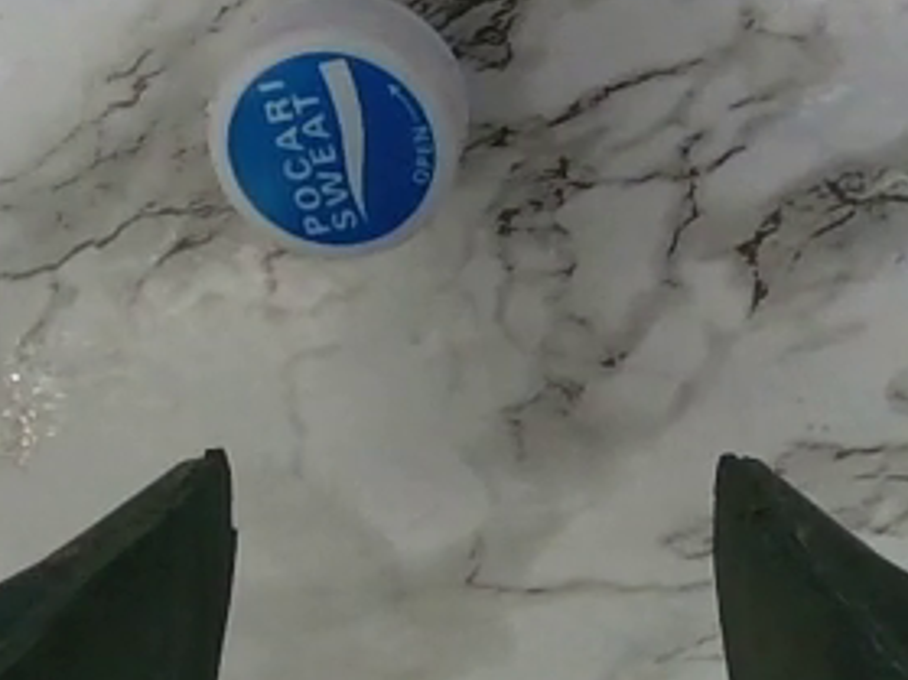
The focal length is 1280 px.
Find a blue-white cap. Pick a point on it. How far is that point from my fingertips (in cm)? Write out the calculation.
Where the fingertips would meet: at (470, 495), depth ≈ 14.9 cm
Blue-white cap: at (340, 122), depth ≈ 14.8 cm
Ahead = object depth - fingertip depth = 14.8 - 14.9 = -0.1 cm
Right of the fingertips ≈ -1.5 cm
Down from the fingertips ≈ -4.3 cm
Straight-line distance = √(ahead² + right² + down²) = √((-0.1)² + (-1.5)² + (-4.3)²) = 4.6 cm
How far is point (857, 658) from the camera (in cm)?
8.9
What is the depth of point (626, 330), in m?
0.179
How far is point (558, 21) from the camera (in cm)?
15.8
